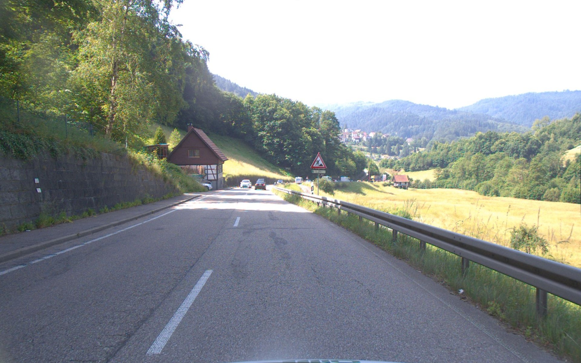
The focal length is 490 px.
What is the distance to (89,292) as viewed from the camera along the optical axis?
655cm

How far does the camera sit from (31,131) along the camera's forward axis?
47.1 ft

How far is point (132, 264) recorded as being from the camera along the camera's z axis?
8.72 metres

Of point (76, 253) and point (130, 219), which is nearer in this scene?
point (76, 253)

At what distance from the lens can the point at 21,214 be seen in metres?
12.8

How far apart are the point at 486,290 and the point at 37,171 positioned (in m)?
12.9

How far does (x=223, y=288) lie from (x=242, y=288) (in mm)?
265

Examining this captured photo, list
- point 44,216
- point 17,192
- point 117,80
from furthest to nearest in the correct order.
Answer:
point 117,80 → point 44,216 → point 17,192

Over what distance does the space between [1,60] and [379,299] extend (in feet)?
84.5

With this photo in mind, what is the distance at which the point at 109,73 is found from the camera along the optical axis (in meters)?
34.5

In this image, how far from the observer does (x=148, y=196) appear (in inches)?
1067

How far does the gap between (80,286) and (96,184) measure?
44.0ft

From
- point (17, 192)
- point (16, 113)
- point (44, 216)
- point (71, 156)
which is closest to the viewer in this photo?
point (17, 192)

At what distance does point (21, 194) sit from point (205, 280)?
826 centimetres

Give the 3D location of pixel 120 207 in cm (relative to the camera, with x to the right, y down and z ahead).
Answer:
(-773, 124, 2162)

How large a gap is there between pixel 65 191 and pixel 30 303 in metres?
10.9

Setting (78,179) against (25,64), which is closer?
(78,179)

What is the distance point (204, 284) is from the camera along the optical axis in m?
7.15

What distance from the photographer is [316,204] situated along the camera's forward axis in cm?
2554

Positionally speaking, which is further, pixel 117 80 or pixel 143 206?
pixel 117 80

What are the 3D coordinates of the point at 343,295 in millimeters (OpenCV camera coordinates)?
(647, 1482, 6484)

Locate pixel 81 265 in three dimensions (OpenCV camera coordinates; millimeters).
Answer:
(-3724, 1444, 8516)

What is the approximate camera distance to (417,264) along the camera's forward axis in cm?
873
